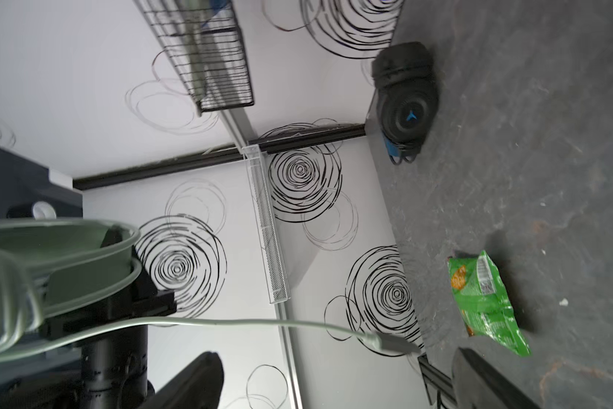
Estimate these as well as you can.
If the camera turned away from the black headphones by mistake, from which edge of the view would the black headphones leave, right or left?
right
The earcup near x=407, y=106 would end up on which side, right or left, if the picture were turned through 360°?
right
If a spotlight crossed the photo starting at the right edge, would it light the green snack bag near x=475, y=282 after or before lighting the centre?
before
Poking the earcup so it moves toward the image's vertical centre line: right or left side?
right
